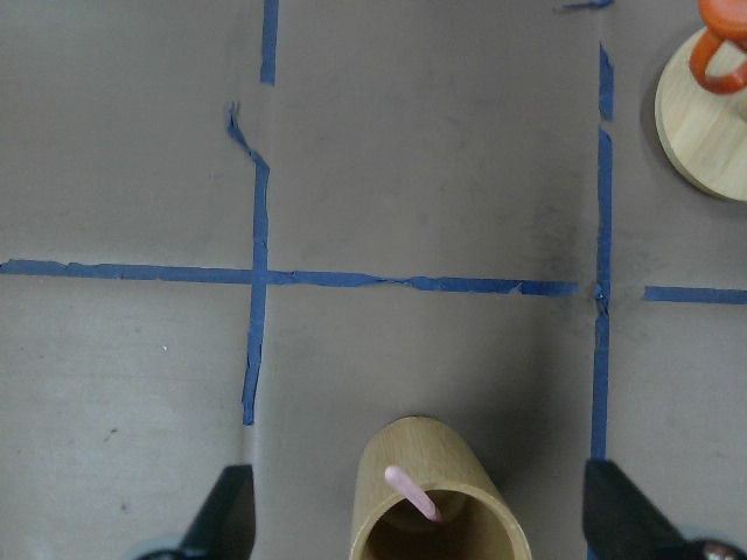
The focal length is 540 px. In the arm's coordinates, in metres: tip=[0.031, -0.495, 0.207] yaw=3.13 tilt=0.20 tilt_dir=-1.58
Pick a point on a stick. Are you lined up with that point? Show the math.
Stick: pixel (410, 490)
Spot straight below the gripper: (396, 398)
Error right in the picture ≈ 0.002 m
Error up in the picture ≈ -0.026 m
Picture right, in the arm's axes = (cos(yaw), sin(yaw)) = (cos(3.13), sin(3.13)) = (-1.000, 0.012)
Picture up, in the arm's axes = (-sin(yaw), cos(yaw)) = (-0.012, -1.000)
Move = error right × picture right + error up × picture up = 0.002 × (-1.000, 0.012) + (-0.026) × (-0.012, -1.000) = (-0.002, 0.026) m
New position = tip + move = (0.031, -0.495) + (-0.002, 0.026) = (0.029, -0.469) m
Length of the move = √((-0.002)² + 0.026²) = 0.026 m
Lined up (within 0.02 m)? 0.026 ≥ 0.02, so no
